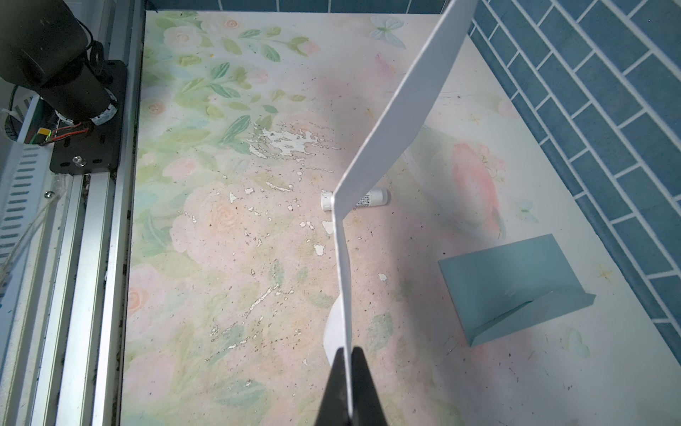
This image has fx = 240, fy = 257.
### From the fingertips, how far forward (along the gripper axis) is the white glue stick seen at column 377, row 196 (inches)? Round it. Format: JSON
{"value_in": 11}

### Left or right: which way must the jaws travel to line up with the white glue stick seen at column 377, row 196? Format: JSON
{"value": "right"}

